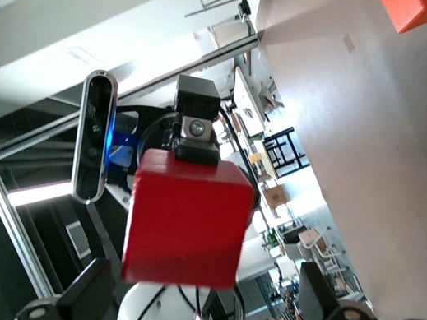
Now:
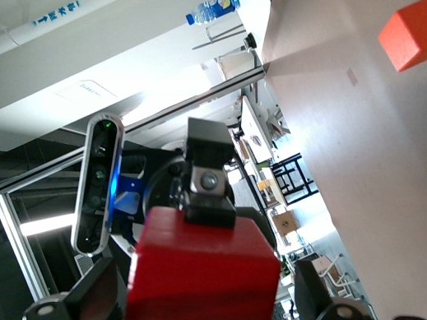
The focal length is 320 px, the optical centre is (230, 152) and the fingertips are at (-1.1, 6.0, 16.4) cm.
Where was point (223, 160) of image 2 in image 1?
[210, 111]
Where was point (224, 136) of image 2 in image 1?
[211, 91]
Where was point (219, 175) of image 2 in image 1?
[206, 123]
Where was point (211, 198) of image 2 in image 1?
[198, 142]
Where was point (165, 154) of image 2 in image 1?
[157, 111]
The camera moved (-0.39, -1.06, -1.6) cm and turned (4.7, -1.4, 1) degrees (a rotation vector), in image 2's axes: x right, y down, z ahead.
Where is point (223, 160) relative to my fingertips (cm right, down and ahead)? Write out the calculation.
Same point in image 1: (210, 111)
Lens distortion: small
Without the rotation = (210, 111) rotated by (-4.7, 1.4, -1) degrees = (217, 138)
Shift in y = 138 - 160 = -22 px
Pixels from centre = 138 - 152 = -14 px
Depth = (focal length · move down - pixels from centre · move ahead) / shift = (320 · (-1.06) - (-14) · (-1.6)) / (-22) = (-339.2 - 22.4) / (-22) = -361.6 / (-22) = 16.4 cm
Right of the camera = (x - centre x) · depth / focal length = (223 - 230) · 16.4 / 320 = -0.4 cm
Down from the camera = (y - centre y) · depth / focal length = (160 - 152) · 16.4 / 320 = 0.4 cm
Offset = (right, down, depth) - fingertips = (-0.4, 0.4, 16.4) - (-1.1, 6.0, 16.4) = (0.7, -5.6, 0.0) cm
Between the fingers? no
